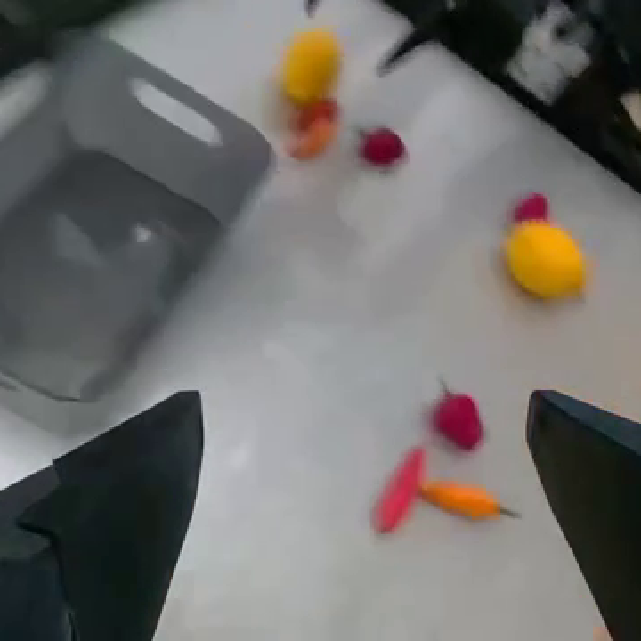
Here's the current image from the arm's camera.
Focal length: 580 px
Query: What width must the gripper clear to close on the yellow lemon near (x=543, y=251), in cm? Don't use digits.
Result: six centimetres
